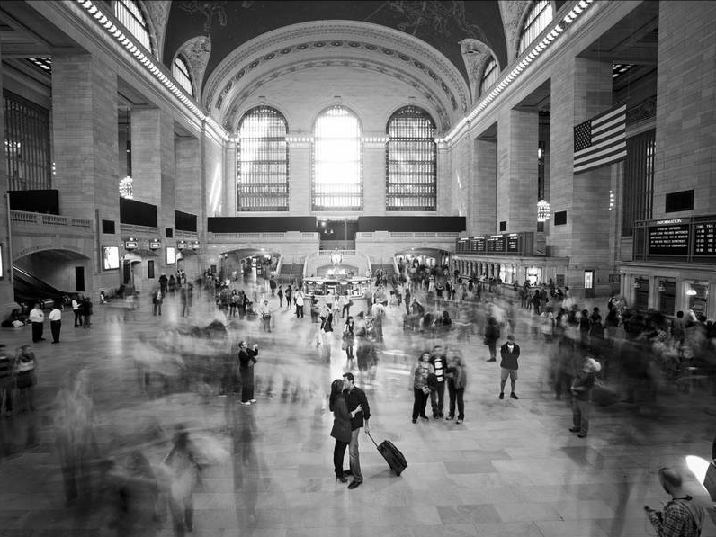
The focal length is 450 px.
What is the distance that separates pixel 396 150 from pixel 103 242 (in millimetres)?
31257

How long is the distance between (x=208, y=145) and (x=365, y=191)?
1542cm

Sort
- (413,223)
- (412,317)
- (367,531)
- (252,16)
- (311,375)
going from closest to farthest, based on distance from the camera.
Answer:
1. (367,531)
2. (311,375)
3. (412,317)
4. (252,16)
5. (413,223)

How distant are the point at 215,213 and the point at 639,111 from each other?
3275 cm

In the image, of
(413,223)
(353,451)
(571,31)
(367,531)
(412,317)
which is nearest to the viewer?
(367,531)

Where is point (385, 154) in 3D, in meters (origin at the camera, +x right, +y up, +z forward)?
(2.70, 11.33, 44.92)

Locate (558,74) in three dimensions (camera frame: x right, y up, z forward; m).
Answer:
(9.71, 9.43, 22.18)

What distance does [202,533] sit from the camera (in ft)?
12.4

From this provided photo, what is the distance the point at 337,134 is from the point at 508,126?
20468mm

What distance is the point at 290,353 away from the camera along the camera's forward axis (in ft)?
34.4

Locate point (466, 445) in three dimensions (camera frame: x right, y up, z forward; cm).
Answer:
(135, -222, 561)

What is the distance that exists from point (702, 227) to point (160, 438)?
14152 mm

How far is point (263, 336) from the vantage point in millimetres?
12507

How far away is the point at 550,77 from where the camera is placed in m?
23.2

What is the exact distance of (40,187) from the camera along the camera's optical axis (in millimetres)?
29091

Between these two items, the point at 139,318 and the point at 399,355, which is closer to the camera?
the point at 399,355

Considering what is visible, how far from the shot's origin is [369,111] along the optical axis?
4411cm

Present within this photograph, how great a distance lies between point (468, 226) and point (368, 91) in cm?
1663

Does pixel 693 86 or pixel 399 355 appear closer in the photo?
pixel 399 355

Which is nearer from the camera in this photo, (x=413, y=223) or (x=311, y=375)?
(x=311, y=375)

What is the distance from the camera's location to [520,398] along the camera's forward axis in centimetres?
748

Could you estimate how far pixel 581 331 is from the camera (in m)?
10.2

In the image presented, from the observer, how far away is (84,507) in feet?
13.6
